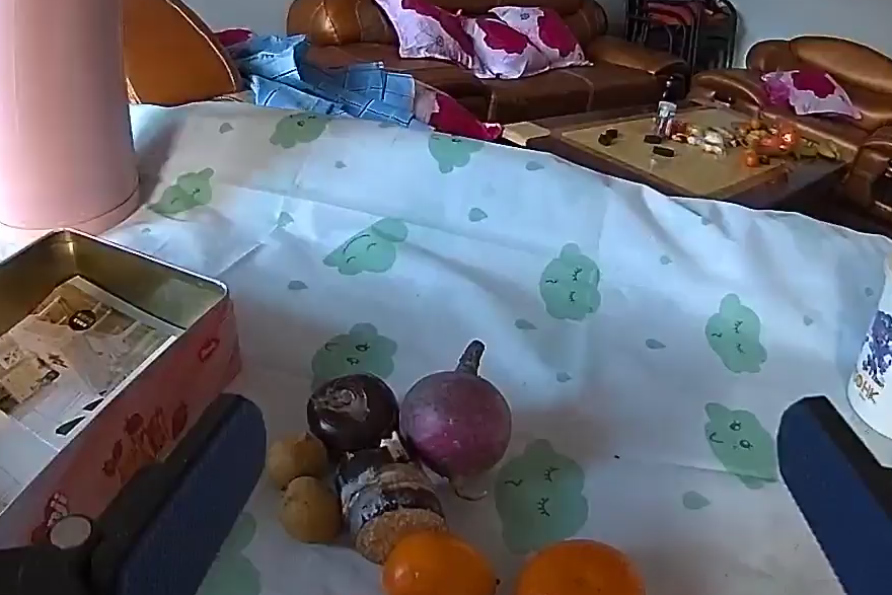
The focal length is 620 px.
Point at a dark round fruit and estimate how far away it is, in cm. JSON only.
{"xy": [352, 412], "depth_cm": 26.5}
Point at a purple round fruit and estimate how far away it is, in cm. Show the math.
Position in the image: (455, 419)
Edges: (428, 374), (496, 466)
Size in the image = √((496 − 428)² + (466 − 374)²) = 114 px
Real size ≈ 4.9 cm
Distance = focal length × real size / size in the image = 620 × 4.9 / 114 = 26.6 cm
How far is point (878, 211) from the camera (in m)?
2.771
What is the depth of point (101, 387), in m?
0.265
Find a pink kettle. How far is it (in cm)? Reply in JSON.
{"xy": [39, 85], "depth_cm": 33.4}
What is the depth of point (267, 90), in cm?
131.9
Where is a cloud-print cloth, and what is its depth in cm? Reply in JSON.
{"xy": [613, 233], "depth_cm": 45.0}
